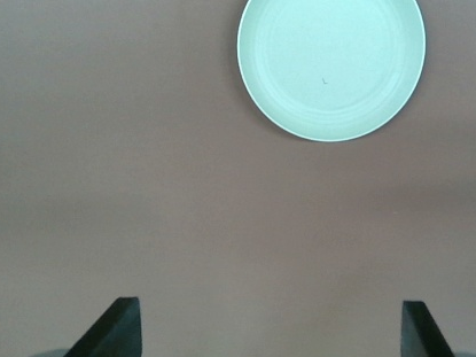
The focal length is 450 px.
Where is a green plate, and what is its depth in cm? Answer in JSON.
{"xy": [333, 38], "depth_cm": 54.2}
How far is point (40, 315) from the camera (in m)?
0.624
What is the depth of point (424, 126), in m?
0.575
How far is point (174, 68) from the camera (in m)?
0.549
